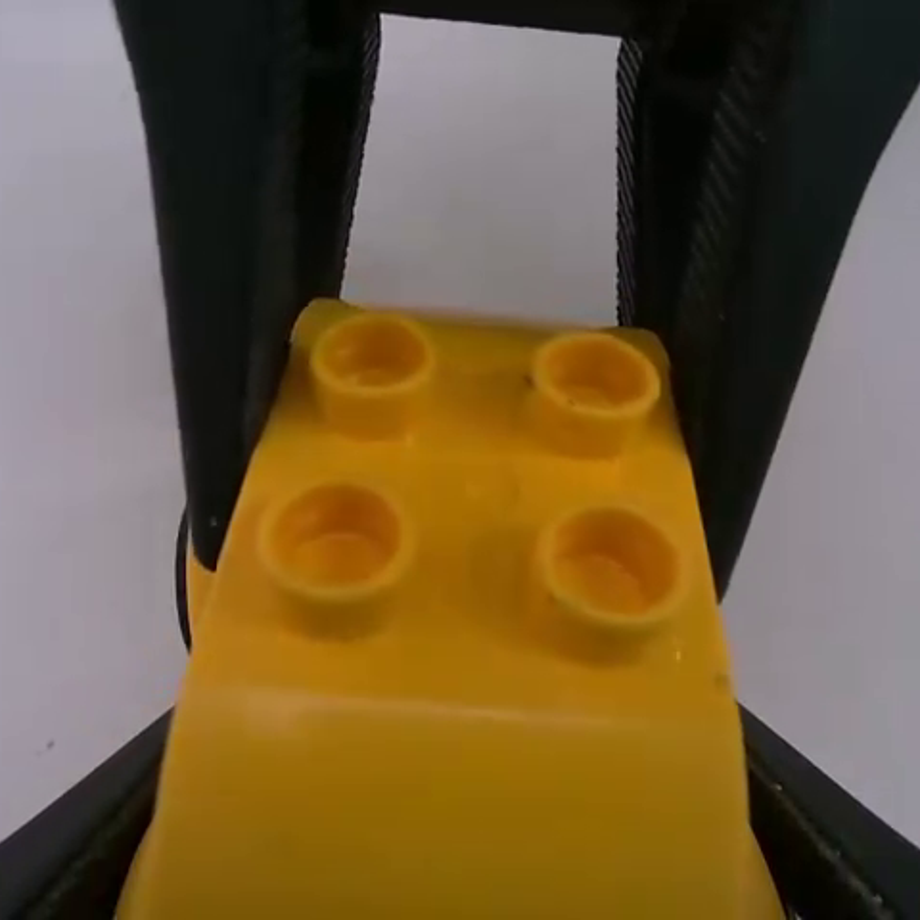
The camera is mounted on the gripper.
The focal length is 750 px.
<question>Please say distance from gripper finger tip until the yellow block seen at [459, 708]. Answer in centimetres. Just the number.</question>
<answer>4.9</answer>
